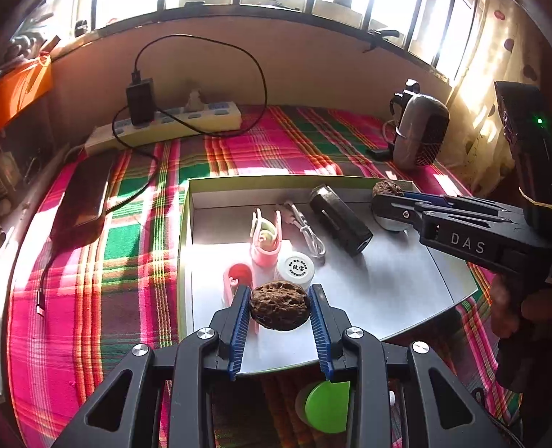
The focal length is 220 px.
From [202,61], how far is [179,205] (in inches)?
12.10

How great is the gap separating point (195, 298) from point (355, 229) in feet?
0.433

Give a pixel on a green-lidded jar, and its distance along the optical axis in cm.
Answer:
(330, 407), 8.2 cm

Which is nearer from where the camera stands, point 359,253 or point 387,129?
point 359,253

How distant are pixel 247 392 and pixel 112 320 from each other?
110 millimetres

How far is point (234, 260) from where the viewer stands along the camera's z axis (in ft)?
0.547

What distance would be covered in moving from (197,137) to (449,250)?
0.322m

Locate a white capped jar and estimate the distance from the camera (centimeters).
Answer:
(296, 268), 14.8 centimeters

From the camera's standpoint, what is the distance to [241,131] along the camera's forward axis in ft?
1.045

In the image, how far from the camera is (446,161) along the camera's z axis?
578mm

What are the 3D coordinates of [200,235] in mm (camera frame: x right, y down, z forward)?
(-63, 9, 177)

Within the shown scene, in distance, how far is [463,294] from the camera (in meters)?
0.152

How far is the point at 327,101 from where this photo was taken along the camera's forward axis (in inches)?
17.62

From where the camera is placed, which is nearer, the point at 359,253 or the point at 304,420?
the point at 304,420

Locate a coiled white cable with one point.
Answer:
[310, 235]

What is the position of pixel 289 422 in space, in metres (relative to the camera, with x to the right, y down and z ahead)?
(0.008, 0.121, 0.095)

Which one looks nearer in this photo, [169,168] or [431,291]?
[431,291]

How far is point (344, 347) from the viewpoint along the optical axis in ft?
0.239

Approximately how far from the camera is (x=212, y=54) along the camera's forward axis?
0.309 metres

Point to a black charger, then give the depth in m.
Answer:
(140, 102), 0.246 m

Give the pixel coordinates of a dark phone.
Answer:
[84,199]

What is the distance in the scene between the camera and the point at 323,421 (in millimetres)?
76
